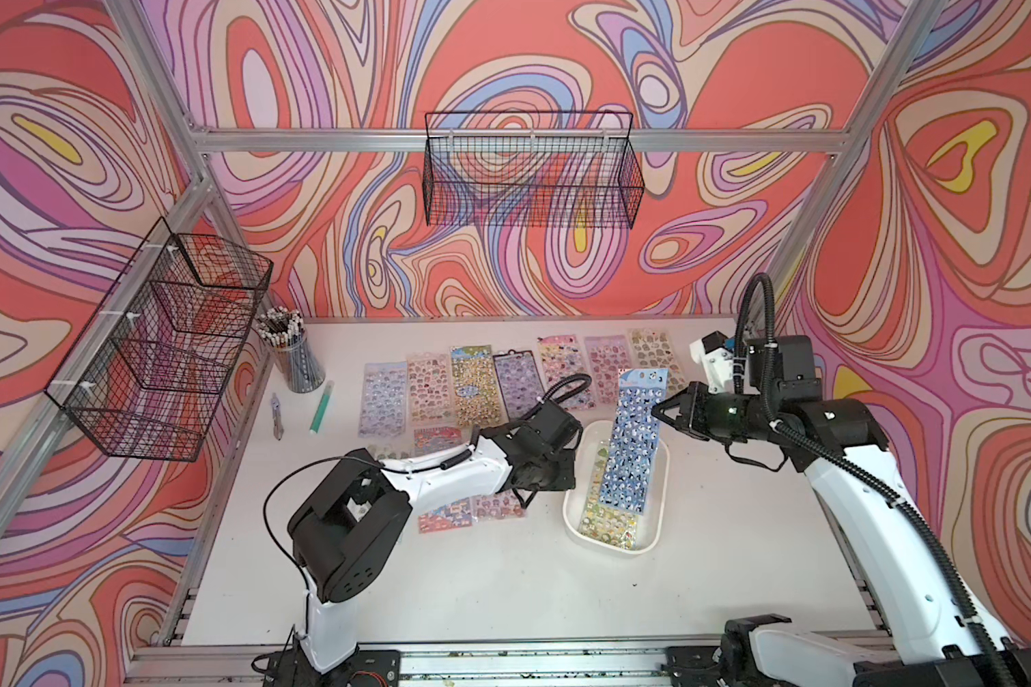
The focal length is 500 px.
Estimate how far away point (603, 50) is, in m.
0.829
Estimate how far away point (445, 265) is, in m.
1.144
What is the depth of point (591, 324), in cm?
120.1
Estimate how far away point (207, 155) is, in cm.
92.0
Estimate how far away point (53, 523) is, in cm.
63.8
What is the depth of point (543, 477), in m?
0.759
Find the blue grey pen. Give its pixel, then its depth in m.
(275, 404), 1.054 m
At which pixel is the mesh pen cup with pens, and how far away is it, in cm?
(283, 331), 96.1 cm
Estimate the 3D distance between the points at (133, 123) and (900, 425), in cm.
132.2
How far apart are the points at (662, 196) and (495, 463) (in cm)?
72.3
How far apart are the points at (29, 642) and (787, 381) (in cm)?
93.5
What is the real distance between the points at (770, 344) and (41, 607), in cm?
92.7
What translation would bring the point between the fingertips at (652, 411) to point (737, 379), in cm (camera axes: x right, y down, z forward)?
8.5, -4.9, -8.6
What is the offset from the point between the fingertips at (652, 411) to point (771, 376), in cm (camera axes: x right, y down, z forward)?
7.4, -5.5, -18.6
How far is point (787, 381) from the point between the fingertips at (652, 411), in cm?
21.7
